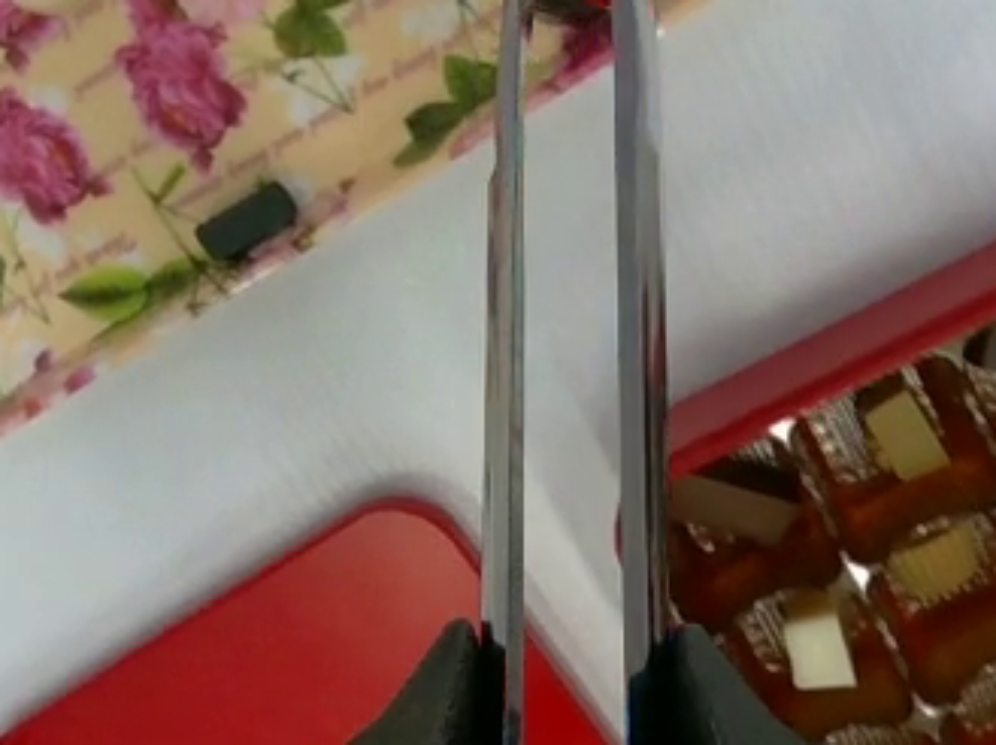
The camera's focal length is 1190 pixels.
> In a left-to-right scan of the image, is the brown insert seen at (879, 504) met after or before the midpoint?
After
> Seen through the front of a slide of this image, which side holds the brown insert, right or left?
Right
